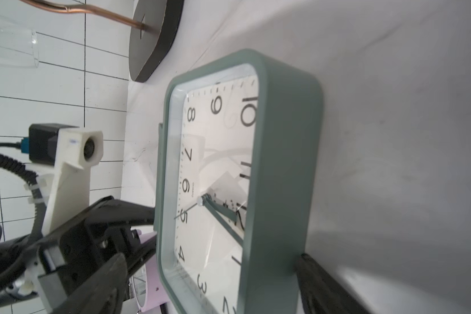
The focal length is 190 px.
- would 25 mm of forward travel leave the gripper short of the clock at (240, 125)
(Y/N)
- Y
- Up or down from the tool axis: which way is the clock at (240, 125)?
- up
